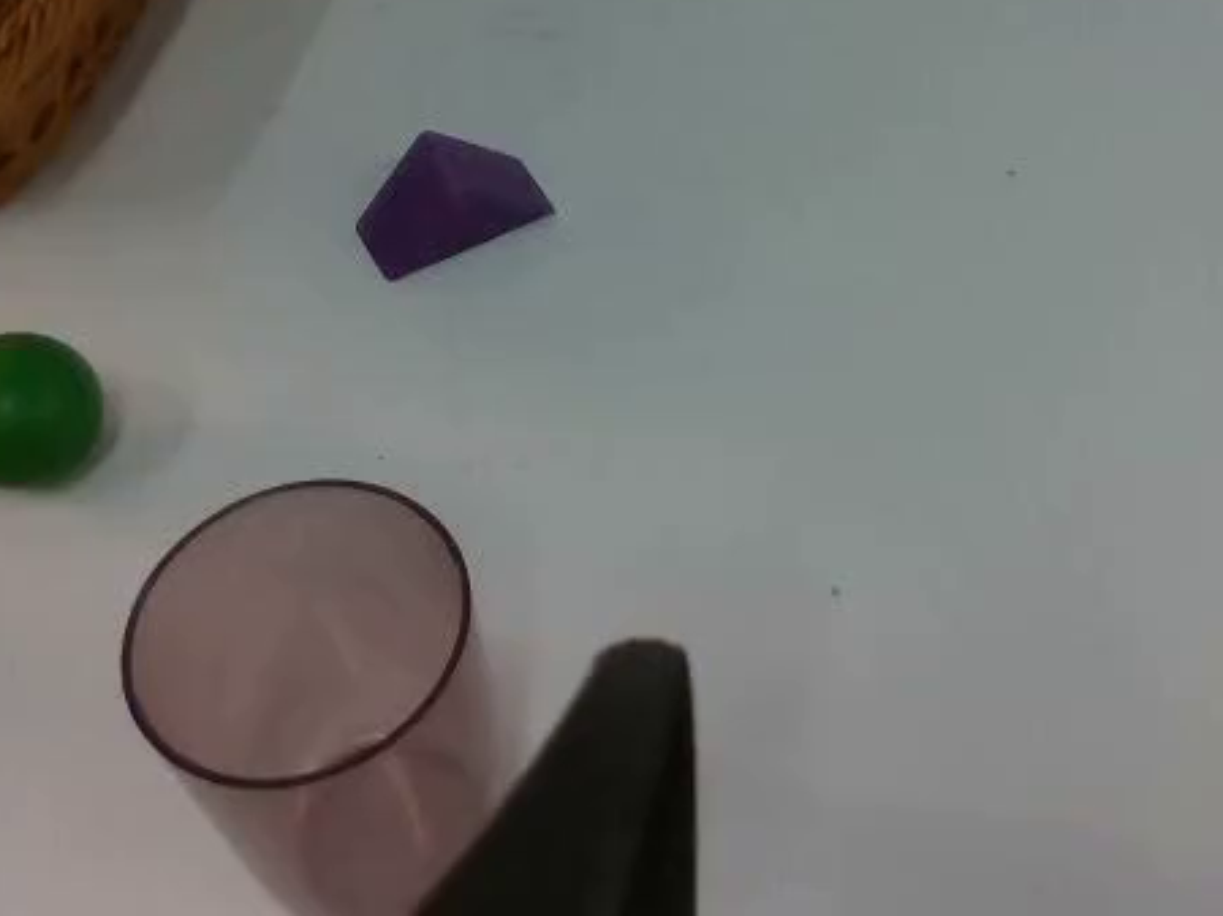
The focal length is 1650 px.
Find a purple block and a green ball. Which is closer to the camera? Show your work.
Purple block: at (455, 199), depth ≈ 51.2 cm
Green ball: at (20, 406), depth ≈ 44.7 cm
Depths: 44.7 < 51.2
Closer: green ball
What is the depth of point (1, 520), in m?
0.46
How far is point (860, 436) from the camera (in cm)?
48.1
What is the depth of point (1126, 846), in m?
0.40
